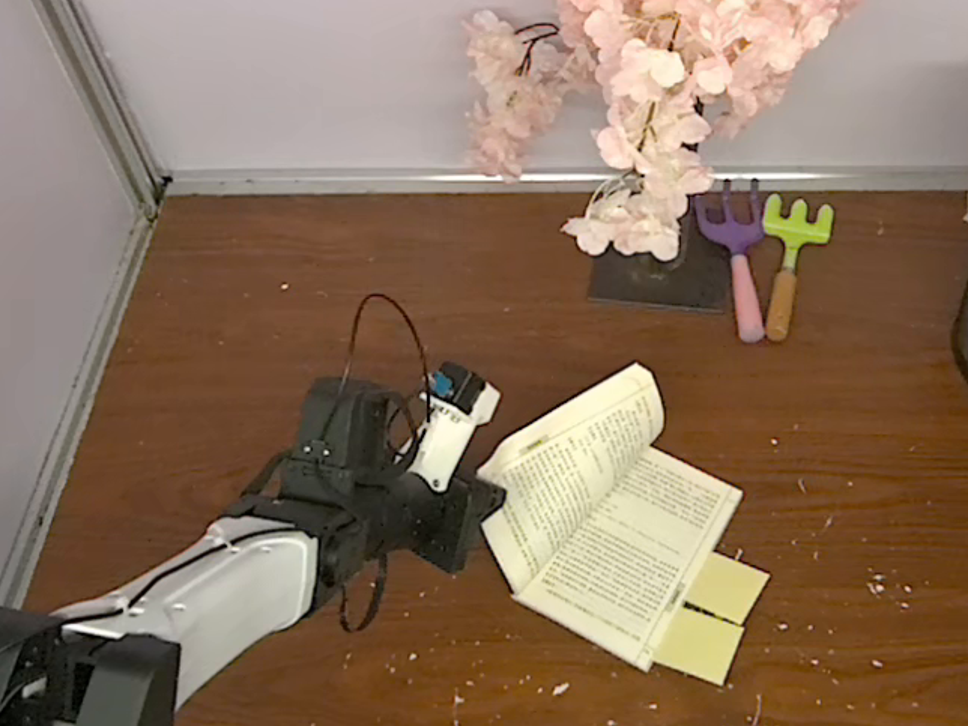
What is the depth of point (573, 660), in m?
0.895
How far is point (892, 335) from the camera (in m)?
1.111
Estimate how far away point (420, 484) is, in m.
0.819
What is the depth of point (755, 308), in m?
1.099
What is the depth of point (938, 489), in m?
0.995
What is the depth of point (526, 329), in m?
1.106
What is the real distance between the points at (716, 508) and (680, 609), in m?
0.100
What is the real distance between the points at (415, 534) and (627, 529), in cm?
22.0
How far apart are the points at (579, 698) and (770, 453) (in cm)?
28.4
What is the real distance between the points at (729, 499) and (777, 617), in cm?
11.1
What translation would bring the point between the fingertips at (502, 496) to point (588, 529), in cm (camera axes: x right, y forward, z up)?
7.2, 3.5, -3.6
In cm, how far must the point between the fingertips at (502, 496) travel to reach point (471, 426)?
10.6
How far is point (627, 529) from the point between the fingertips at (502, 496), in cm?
11.8
